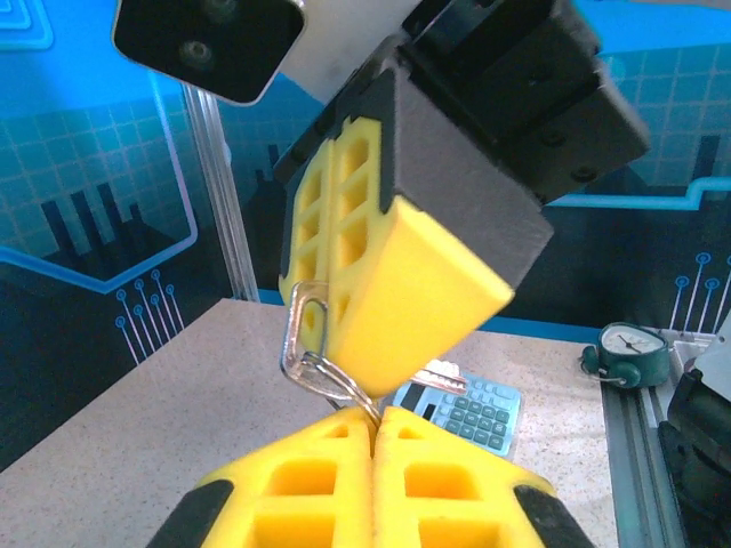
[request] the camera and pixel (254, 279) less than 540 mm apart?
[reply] no
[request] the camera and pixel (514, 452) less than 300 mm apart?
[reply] no
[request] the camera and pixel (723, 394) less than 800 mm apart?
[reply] yes
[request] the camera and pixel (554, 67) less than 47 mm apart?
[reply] no
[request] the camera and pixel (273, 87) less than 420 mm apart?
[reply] no
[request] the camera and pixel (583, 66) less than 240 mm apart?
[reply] yes
